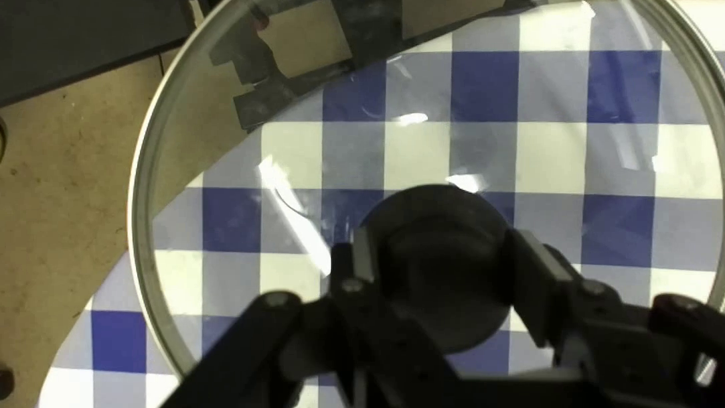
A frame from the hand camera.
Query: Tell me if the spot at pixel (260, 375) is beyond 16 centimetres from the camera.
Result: no
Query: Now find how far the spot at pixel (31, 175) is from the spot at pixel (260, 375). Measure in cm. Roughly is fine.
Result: approx. 124 centimetres
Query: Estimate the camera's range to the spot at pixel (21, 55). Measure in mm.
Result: approx. 328 millimetres
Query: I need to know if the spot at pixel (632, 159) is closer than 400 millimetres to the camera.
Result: yes
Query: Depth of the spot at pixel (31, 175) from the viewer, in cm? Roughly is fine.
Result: approx. 110 centimetres
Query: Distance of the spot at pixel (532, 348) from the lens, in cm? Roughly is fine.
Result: approx. 31 centimetres
